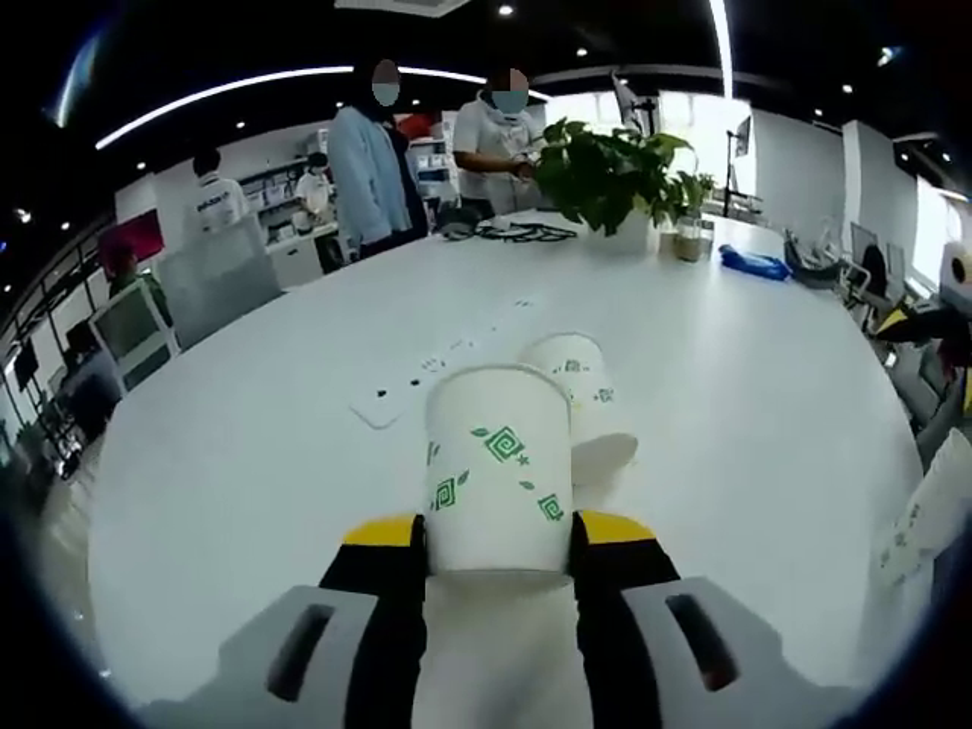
Input: Judging by the image, how wide do you think the paper cup is? I need it in cm. No need to be exact. Just the number.
Output: 5
